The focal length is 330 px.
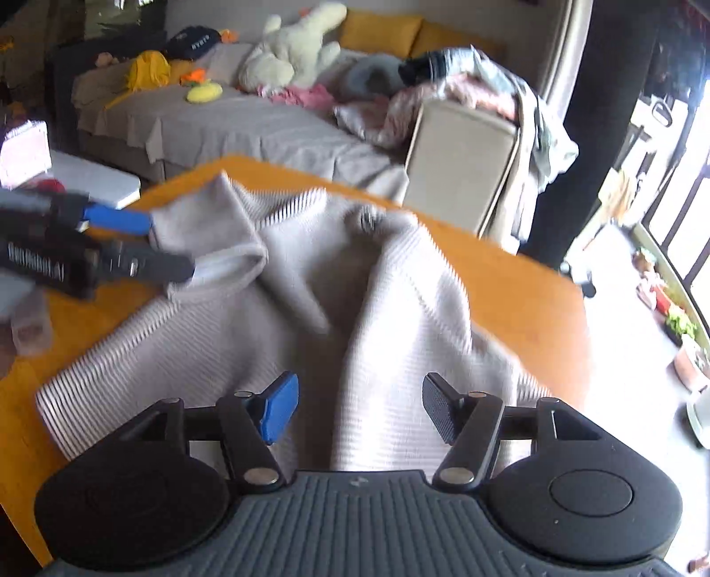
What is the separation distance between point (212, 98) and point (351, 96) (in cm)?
61.3

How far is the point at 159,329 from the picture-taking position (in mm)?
201

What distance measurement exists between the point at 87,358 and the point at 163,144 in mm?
1311

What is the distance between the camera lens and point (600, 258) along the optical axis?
188.1 centimetres

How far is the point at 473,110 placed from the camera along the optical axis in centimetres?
64.4

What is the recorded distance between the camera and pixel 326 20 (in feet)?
3.610

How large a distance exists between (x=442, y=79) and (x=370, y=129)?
0.904 feet

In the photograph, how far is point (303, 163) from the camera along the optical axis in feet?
2.823

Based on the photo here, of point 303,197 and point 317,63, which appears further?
point 317,63

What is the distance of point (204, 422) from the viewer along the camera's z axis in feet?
0.270

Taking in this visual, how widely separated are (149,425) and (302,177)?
17.40 inches

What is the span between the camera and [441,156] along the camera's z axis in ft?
2.322

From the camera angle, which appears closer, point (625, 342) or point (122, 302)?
point (122, 302)

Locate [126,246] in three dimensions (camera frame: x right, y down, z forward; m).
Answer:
(-0.113, -0.027, 0.131)

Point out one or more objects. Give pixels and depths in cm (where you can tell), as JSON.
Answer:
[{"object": "sleeve cuff", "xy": [222, 266], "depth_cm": 24.9}, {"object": "white box", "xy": [89, 178], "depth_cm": 60.1}, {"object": "sweater", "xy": [355, 311]}]

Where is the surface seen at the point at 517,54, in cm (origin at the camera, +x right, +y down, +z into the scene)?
(68.8, -106.9, 102.0)

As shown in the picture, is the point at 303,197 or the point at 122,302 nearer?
the point at 122,302

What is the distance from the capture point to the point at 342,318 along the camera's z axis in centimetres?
24.1
